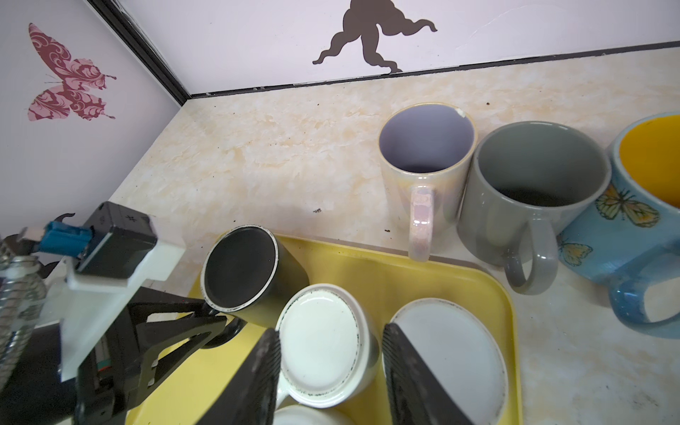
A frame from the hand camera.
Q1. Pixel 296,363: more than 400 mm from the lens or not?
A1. No

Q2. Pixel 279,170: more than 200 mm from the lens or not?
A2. Yes

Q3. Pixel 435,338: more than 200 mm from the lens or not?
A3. No

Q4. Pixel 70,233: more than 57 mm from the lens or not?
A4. Yes

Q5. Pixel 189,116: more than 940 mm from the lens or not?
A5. No

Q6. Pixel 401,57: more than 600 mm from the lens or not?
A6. No

